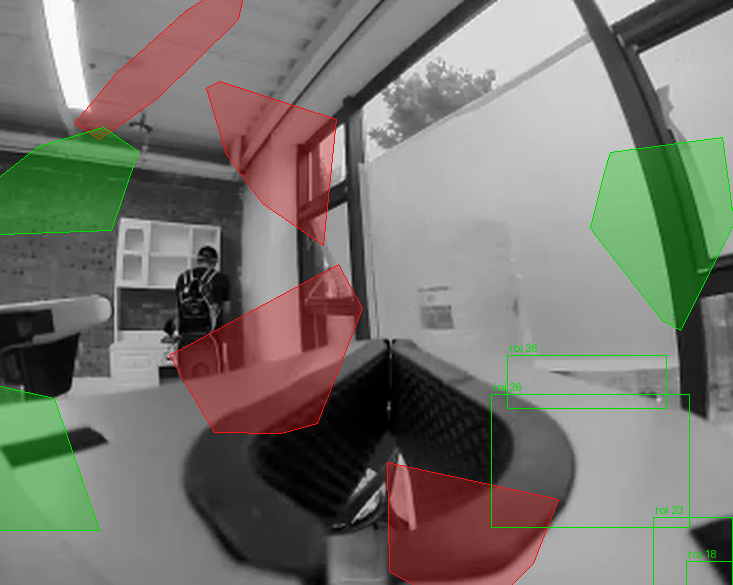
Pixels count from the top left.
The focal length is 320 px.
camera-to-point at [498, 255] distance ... 686 millimetres
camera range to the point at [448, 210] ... 1496 millimetres
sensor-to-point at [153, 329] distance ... 3082 millimetres
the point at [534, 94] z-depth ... 1008 millimetres
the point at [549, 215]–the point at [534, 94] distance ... 508 millimetres
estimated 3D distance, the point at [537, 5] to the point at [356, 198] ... 1537 millimetres
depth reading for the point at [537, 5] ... 884 millimetres
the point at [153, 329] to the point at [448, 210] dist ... 3113 millimetres
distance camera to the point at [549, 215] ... 1072 millimetres
